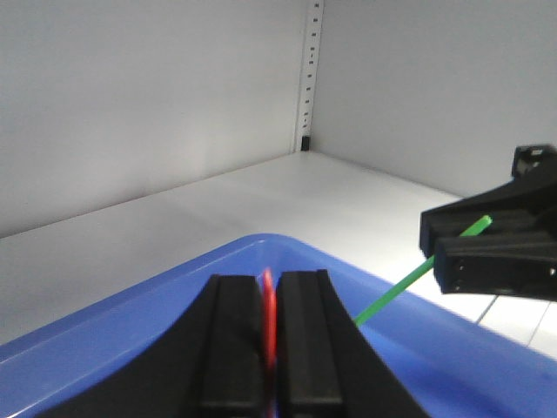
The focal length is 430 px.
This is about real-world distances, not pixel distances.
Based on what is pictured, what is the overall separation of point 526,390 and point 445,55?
0.407 meters

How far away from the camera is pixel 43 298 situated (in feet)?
1.051

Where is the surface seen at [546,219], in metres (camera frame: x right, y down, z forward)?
(0.115, 0.012, 0.178)

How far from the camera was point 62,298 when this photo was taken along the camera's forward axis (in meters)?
0.322

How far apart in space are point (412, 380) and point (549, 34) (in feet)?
1.315

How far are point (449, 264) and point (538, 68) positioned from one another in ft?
1.349

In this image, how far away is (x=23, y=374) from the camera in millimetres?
233

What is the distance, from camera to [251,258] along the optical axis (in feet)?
1.155

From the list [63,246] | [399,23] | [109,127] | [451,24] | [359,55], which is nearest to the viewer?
[63,246]

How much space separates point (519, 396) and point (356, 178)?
14.88 inches

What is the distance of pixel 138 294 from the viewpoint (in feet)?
0.929

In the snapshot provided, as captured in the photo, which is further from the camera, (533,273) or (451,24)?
(451,24)

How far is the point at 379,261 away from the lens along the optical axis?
402 mm

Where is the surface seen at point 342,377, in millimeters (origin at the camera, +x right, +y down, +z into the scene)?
(13, 32, 73)

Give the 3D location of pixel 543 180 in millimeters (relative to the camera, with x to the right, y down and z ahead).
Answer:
(122, -5, 191)

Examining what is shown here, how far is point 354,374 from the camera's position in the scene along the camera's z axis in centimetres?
7.3

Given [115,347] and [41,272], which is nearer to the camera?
[115,347]

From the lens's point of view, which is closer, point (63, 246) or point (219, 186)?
point (63, 246)

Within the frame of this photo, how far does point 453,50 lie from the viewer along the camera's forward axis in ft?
1.714

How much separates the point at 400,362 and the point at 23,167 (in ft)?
1.175

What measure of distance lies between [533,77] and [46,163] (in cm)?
51.8

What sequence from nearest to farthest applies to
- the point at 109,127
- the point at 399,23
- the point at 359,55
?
the point at 109,127, the point at 399,23, the point at 359,55

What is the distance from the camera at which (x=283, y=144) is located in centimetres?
67.0
